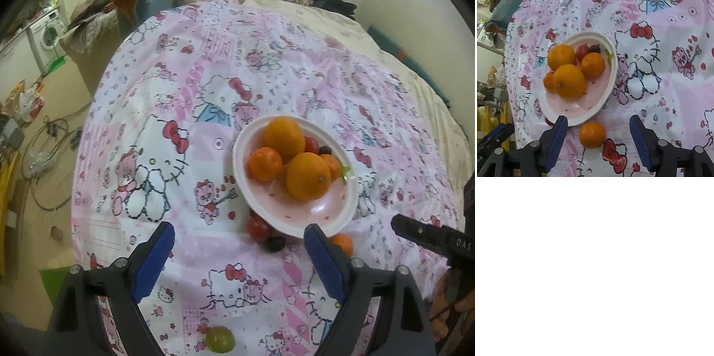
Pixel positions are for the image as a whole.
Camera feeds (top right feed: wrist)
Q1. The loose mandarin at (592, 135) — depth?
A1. approx. 179mm

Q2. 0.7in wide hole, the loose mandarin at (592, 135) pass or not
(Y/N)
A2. N

